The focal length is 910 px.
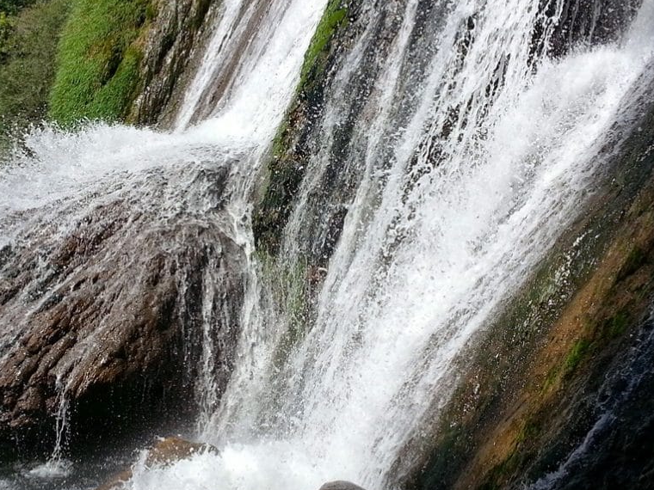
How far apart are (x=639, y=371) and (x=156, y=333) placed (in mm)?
4738

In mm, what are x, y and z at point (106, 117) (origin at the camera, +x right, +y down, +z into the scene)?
(-3068, -1776, 12615)

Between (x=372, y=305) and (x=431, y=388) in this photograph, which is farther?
(x=372, y=305)

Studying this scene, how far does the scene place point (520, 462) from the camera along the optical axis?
3780 millimetres

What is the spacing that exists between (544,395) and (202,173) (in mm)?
4977

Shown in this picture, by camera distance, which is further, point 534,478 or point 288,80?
point 288,80

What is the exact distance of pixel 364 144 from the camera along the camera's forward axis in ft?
24.1

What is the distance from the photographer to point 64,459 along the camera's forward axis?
7.06 meters

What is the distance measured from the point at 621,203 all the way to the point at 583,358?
991 mm

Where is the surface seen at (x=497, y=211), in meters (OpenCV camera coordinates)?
(1.08, -0.21, 5.80)

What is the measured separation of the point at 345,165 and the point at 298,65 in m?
2.16

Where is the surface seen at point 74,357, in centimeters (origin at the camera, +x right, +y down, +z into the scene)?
(-202, 90, 723)

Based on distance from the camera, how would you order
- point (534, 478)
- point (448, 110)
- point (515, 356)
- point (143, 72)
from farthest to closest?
point (143, 72) → point (448, 110) → point (515, 356) → point (534, 478)

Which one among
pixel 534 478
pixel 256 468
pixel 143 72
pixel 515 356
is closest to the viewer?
pixel 534 478

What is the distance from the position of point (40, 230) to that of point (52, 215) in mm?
196

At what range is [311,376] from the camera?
260 inches

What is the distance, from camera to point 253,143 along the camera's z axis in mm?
8652

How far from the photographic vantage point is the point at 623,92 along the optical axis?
577 centimetres

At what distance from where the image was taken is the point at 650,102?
5.11 m

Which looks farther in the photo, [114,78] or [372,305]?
[114,78]

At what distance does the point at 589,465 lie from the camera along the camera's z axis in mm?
3294

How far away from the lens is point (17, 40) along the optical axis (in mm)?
15409

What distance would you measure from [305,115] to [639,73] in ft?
9.72
